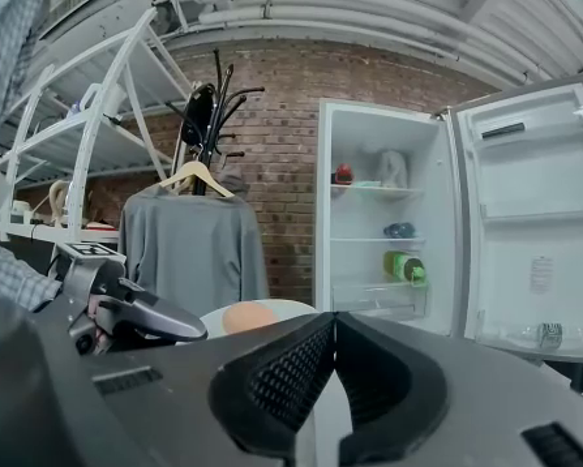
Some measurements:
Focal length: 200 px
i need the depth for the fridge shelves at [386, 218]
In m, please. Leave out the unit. 0.938
